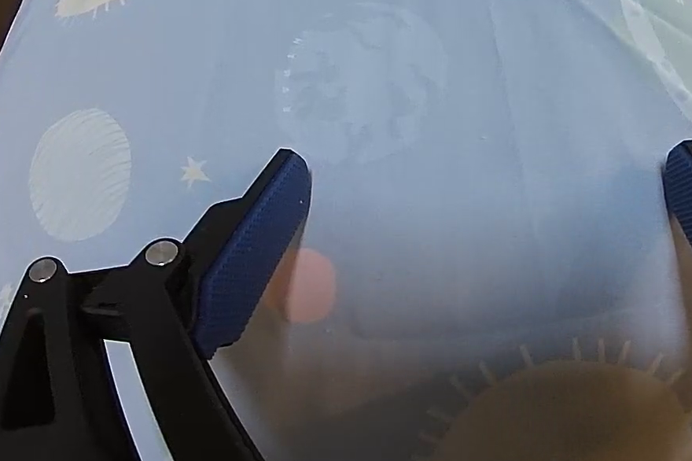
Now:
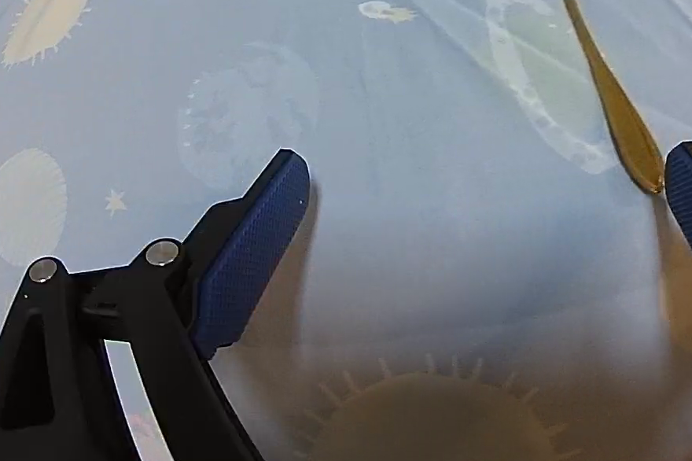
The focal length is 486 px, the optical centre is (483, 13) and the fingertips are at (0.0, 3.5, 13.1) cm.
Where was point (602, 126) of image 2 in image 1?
out of view
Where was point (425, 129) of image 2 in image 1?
[565, 99]
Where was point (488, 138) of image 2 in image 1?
[630, 109]
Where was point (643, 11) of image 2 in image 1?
out of view
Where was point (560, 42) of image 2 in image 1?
[689, 18]
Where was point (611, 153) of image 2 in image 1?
out of view
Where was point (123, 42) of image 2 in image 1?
out of view
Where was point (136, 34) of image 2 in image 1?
out of view
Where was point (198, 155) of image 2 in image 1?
[302, 122]
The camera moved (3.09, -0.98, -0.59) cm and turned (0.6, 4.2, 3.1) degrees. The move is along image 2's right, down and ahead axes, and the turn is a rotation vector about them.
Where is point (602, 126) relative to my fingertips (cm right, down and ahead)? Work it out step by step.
Match in image 1: out of view, so can't triangulate
Estimated depth ≈ 13.8 cm
Right of the camera ≈ 3.5 cm
Down from the camera ≈ 3.3 cm
From the fingertips = (right, down, depth) - fingertips = (3.5, 3.3, 13.8) - (0.0, 3.5, 13.1) = (3.5, -0.2, 0.7) cm
Would closing now pinch that exact spot? maybe
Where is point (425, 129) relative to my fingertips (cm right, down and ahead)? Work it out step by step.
Match in image 1: (565, 99)
Lens distortion: small
With the camera's turn undone = (565, 99) rotated by (-0.6, -4.2, -3.1) degrees = (533, 100)
Shift in x = 533 - 425 = 108 px
Pixels from centre = 533 - 483 = 50 px
Depth = (focal length × move right - pixels from centre × move ahead) / shift = (486 × 3.09 - 50 × (-0.59)) / 108 = (1501.74 - (-29.5)) / 108 = 1531.24 / 108 = 14.2 cm
Right of the camera = (x - centre x) × depth / focal length = (425 - 483) × 14.2 / 486 = -1.7 cm
Down from the camera = (y - centre y) × depth / focal length = (129 - 13) × 14.2 / 486 = 3.4 cm
From the fingertips = (right, down, depth) - fingertips = (-1.7, 3.4, 14.2) - (0.0, 3.5, 13.1) = (-1.7, -0.1, 1.1) cm
Would closing now pinch that exact spot? maybe
